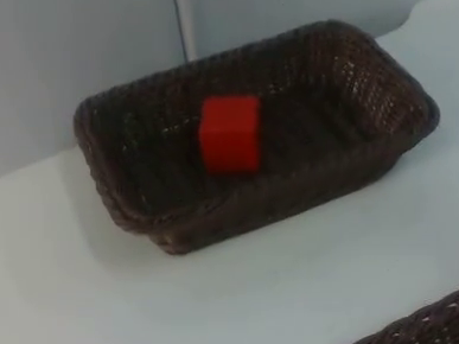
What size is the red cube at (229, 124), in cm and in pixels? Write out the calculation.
Physical span ≈ 6.8 cm
Edges: (229, 96), (229, 172)
Apparent span = 172 - 96 = 76 px
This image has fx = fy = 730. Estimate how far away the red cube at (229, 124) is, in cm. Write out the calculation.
Depth = focal length * physical span / apparent span = 730 * 6.8 / 76 = 65.3 cm
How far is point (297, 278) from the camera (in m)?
0.605
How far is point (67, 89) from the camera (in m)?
0.700
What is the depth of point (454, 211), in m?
0.636
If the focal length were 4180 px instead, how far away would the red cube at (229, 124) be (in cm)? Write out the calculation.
Depth = focal length * physical span / apparent span = 4180 * 6.8 / 76 = 374.0 cm
